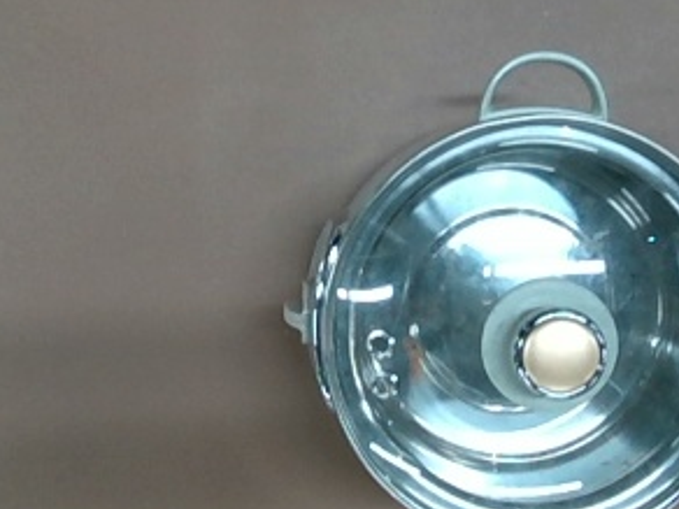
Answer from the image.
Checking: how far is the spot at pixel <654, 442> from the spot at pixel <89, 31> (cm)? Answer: 45.0 centimetres
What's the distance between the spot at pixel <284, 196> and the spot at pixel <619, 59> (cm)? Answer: 24.6 centimetres
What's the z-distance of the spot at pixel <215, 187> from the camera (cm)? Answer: 61.8 centimetres
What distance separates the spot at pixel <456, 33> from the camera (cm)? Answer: 60.6 centimetres
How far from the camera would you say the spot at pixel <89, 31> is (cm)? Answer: 61.2 centimetres
